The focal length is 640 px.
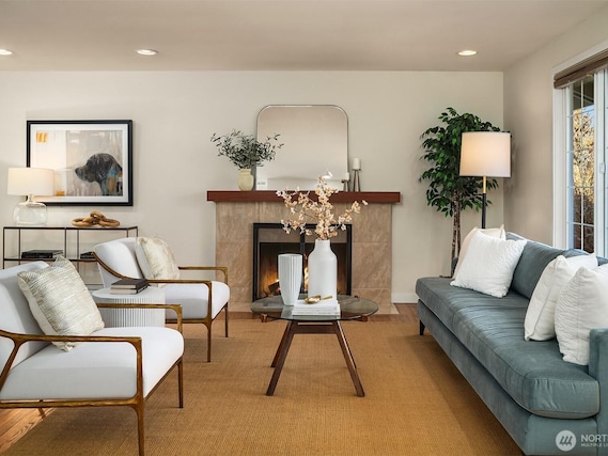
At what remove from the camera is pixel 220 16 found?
470cm

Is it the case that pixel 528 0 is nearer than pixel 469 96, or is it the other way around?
pixel 528 0

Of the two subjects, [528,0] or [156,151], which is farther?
[156,151]

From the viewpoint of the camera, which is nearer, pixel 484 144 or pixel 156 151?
pixel 484 144

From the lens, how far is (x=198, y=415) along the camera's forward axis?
3.31m

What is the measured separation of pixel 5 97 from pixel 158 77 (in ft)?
5.44

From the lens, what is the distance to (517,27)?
492 cm

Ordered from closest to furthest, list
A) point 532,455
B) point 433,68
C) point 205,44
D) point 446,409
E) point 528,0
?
1. point 532,455
2. point 446,409
3. point 528,0
4. point 205,44
5. point 433,68

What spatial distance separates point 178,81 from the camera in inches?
268

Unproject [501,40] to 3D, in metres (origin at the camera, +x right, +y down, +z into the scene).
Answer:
(1.66, -1.58, 5.33)

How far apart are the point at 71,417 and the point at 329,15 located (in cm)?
317

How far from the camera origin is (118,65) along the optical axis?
6521 mm

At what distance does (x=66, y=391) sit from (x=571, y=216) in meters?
4.13

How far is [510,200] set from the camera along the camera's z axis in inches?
258

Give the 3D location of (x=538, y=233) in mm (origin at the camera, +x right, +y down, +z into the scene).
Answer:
(2121, 48, 5743)

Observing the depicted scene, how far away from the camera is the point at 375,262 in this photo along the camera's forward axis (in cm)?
653

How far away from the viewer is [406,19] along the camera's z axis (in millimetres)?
4713

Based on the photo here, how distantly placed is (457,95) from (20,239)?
4.93m

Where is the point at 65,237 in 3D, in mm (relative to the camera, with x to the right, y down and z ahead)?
(-2519, 102, 6763)

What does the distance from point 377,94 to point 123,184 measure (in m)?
2.88

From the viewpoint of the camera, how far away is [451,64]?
6.34 metres

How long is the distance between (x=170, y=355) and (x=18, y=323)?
70cm

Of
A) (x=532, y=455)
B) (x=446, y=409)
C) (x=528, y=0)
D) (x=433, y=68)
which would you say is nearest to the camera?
(x=532, y=455)
